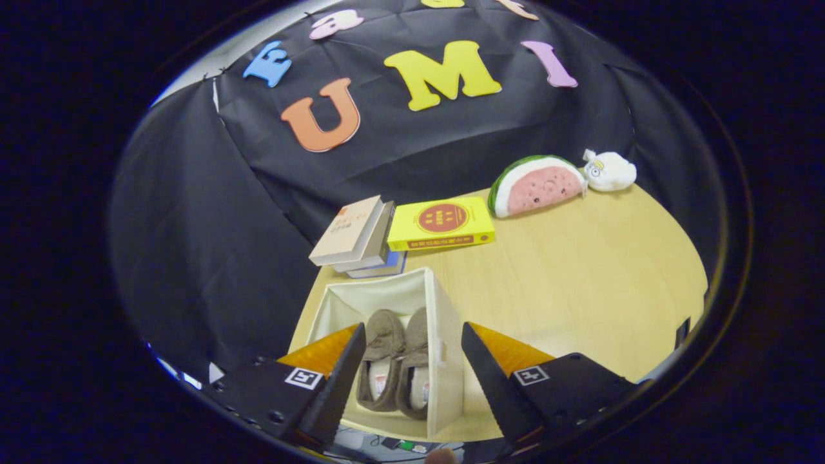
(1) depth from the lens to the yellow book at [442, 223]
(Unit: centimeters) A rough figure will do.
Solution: Roughly 54 centimeters.
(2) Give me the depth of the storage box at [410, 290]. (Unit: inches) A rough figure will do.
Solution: 12 inches from the camera.
